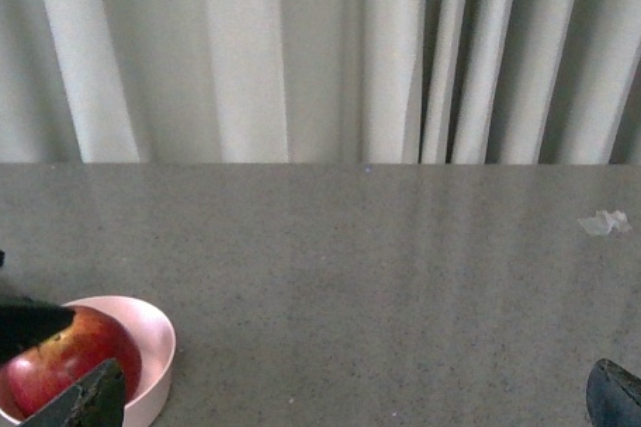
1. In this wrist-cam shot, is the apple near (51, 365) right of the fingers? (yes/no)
No
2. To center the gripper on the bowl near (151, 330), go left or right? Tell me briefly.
My answer: left.
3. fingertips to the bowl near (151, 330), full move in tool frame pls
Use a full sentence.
It's 12.4 cm to the left, 18.5 cm down and 24.7 cm forward in the gripper's frame.
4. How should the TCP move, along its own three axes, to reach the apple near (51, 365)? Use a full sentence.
It's 16.0 cm to the left, 15.3 cm down and 17.2 cm forward.
